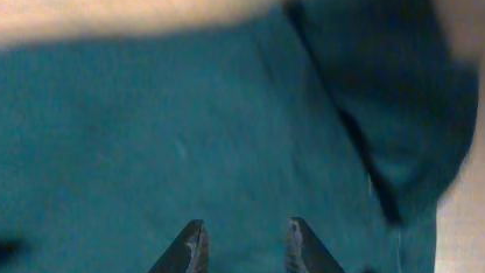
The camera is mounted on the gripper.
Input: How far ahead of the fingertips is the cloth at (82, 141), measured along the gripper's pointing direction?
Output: 11.6 cm
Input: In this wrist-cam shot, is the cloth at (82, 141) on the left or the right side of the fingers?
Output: Left
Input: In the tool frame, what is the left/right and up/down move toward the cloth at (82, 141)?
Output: 9.4 cm left, then 3.4 cm down
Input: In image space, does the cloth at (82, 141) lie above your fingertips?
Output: Yes
